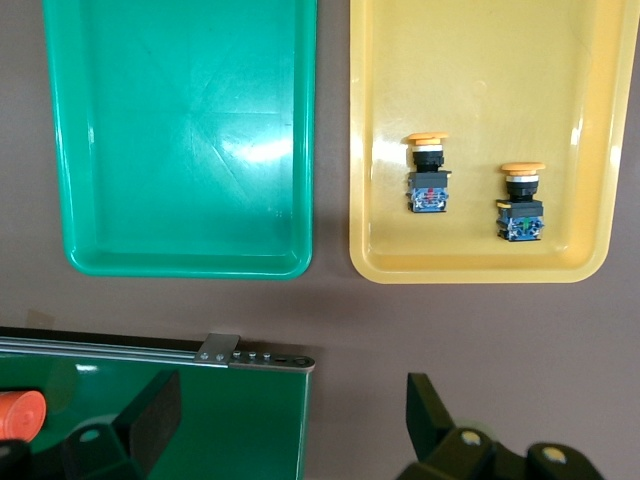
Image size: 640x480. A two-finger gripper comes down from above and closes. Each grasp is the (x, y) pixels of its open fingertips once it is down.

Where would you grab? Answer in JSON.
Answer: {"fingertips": [[487, 204], [542, 199]]}

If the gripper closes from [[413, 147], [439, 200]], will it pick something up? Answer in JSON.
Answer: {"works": false, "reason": "too_narrow"}

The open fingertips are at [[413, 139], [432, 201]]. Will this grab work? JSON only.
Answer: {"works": false, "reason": "too_narrow"}

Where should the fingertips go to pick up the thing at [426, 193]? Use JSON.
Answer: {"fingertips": [[396, 174], [455, 173]]}

